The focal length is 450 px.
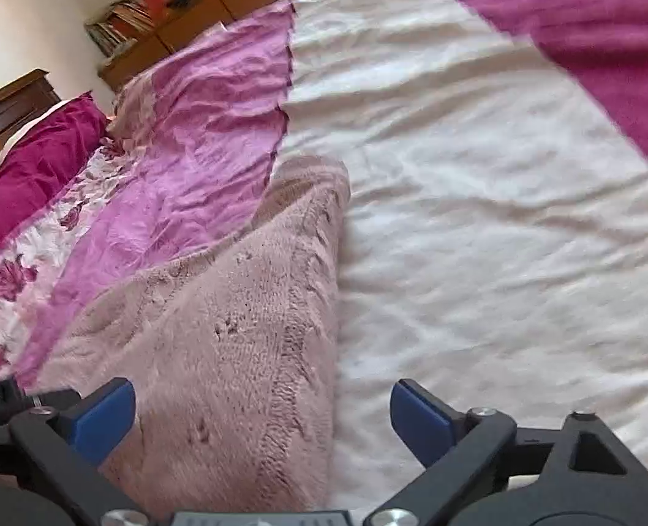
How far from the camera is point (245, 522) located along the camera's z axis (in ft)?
0.181

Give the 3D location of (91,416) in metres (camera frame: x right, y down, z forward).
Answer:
(-0.055, 0.037, 0.096)

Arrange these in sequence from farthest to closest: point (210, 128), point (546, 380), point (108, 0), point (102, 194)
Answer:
point (108, 0) > point (102, 194) > point (210, 128) > point (546, 380)

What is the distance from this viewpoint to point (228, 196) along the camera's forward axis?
1.560 ft

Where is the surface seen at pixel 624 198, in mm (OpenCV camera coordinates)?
(154, -33, 195)

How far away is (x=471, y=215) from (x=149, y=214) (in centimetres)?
45.0

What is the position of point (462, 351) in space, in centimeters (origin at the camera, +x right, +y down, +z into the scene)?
(5.9, 3.7, 18.4)

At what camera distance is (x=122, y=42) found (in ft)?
7.199

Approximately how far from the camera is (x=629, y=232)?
177 millimetres

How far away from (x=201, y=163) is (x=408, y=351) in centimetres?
50.7

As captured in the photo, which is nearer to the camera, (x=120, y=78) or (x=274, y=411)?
(x=274, y=411)

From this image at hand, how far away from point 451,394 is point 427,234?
4.21 inches

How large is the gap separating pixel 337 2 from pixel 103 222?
0.592 metres

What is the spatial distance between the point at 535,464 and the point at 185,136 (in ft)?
2.602

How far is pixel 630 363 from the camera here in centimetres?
13.5

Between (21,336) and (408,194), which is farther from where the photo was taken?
(21,336)

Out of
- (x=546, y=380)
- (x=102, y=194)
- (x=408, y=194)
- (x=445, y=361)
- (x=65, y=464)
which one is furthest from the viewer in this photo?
(x=102, y=194)

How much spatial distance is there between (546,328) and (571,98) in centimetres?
19.8

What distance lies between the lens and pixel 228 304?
204 millimetres

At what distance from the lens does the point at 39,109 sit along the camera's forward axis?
1588 mm

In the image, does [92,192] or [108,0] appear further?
[108,0]

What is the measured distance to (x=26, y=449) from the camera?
64 mm

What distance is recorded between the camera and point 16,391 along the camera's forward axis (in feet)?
0.607
